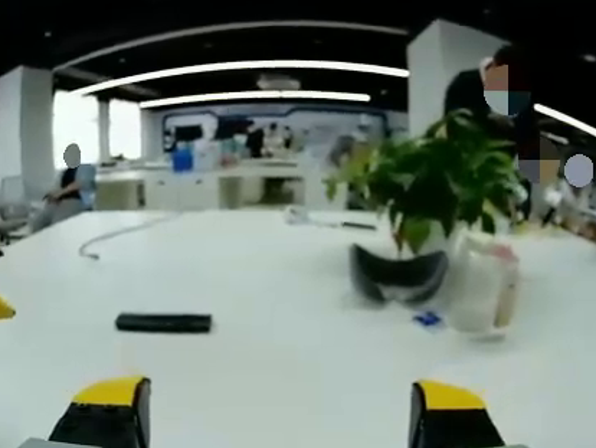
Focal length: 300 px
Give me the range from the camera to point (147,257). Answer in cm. 67.4 centimetres.
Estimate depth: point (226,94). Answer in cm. 446.6 centimetres.
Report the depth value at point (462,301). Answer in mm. 403 millimetres.
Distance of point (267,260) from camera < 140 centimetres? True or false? True.
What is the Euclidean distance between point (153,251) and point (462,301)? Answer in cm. 69.6 centimetres.
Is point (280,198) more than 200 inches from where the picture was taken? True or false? False.
